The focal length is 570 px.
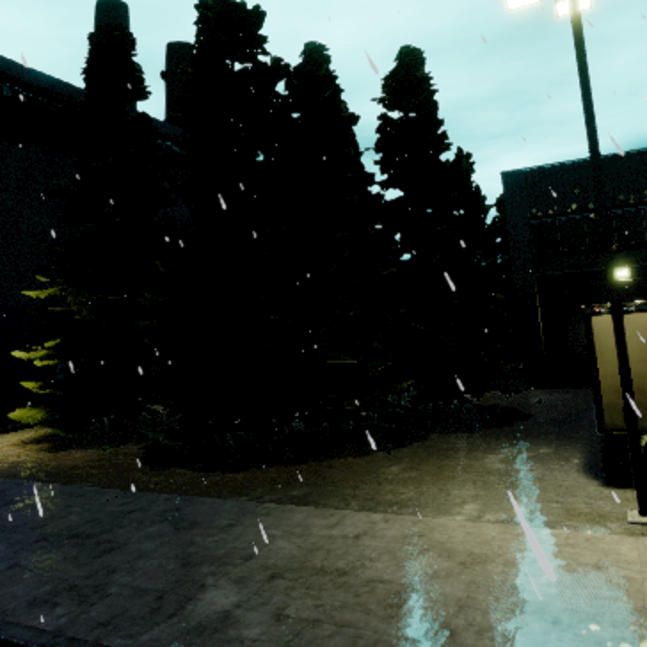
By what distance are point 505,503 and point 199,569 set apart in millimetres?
5864

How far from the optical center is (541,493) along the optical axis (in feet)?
39.5

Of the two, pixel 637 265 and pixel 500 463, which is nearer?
pixel 500 463

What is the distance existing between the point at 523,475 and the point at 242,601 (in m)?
7.64

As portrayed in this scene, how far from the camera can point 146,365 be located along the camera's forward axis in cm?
2271

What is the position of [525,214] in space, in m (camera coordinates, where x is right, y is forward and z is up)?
(9.47, 26.25, 5.30)

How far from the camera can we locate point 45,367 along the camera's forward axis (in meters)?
26.4

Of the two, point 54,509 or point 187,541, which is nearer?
point 187,541

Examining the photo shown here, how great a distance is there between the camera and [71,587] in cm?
883

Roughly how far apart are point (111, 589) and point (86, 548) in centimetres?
193

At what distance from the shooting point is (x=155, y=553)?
986 cm

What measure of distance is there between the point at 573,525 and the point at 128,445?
47.3 feet

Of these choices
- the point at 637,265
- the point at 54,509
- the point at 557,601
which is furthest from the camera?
the point at 637,265

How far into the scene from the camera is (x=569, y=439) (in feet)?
53.6

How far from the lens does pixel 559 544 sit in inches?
359

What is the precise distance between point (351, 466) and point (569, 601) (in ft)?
26.2

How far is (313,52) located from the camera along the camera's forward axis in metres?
18.9

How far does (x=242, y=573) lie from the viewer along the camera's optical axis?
29.2 ft

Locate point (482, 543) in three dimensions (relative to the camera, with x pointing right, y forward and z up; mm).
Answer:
(2443, 9369, -3260)

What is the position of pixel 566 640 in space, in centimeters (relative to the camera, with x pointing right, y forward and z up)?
(258, 666, -329)

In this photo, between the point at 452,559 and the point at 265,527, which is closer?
the point at 452,559

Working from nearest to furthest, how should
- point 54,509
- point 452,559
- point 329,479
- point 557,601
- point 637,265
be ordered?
point 557,601 → point 452,559 → point 54,509 → point 329,479 → point 637,265

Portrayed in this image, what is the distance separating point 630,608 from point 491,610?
1572 mm
